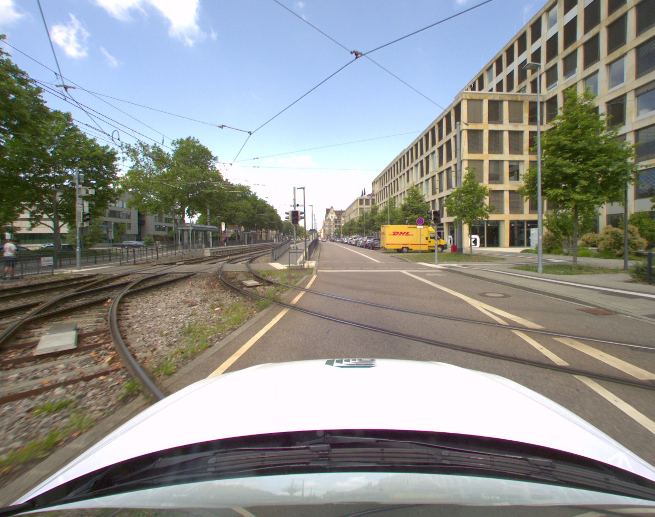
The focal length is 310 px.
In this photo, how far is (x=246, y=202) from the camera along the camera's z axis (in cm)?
7959

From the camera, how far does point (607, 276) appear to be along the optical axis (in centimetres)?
947

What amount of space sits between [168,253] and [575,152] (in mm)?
28286

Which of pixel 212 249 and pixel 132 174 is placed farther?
pixel 132 174

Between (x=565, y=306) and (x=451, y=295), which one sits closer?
(x=565, y=306)

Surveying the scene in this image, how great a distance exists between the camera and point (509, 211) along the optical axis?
36.7 metres

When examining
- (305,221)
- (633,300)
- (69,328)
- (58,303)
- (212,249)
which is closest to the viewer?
(69,328)

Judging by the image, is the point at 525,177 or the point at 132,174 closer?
the point at 525,177

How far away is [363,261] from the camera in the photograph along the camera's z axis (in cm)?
1686

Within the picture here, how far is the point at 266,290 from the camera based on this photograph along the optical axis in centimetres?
864

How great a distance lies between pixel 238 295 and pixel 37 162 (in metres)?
29.4

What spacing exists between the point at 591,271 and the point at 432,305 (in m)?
9.24

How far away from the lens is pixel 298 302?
6.89 metres

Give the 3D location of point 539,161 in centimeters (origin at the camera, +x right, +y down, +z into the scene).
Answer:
(1078, -482, 1467)

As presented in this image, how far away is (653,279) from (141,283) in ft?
55.8

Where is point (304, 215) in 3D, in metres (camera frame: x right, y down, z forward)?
(-1.24, -2.41, 17.28)

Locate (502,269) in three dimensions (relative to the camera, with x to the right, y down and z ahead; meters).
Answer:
(6.80, 0.43, 11.51)

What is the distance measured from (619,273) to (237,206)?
248 ft

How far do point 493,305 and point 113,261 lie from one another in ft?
77.3

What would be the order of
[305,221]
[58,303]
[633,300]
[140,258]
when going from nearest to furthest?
[633,300] < [58,303] < [305,221] < [140,258]

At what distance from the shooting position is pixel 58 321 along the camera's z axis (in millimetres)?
6900

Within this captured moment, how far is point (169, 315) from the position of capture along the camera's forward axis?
688 cm

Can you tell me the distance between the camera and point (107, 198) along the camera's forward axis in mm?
34031
